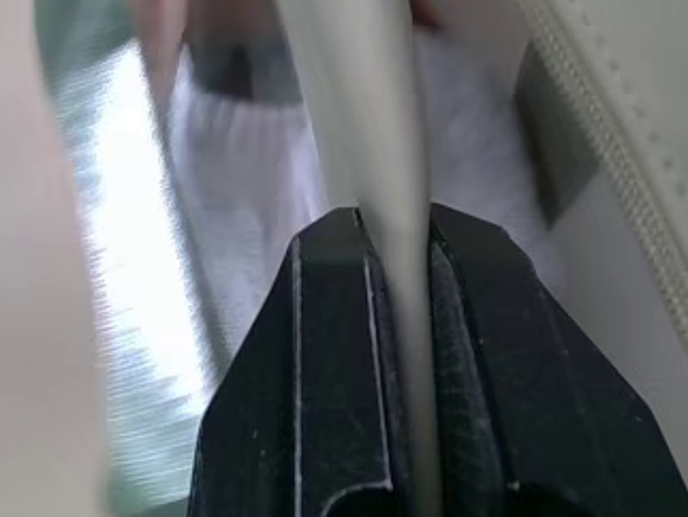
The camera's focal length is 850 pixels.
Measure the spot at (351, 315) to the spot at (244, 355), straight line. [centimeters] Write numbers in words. One centimetre.
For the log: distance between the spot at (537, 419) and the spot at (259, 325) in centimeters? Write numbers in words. Two centimetres.
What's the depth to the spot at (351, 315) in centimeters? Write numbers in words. Seven centimetres.
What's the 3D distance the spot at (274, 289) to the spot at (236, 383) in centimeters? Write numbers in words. One centimetre.
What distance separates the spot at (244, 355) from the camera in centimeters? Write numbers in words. Seven centimetres.
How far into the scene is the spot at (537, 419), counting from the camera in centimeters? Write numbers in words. Six centimetres.
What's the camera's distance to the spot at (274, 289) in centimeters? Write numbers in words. Seven centimetres.
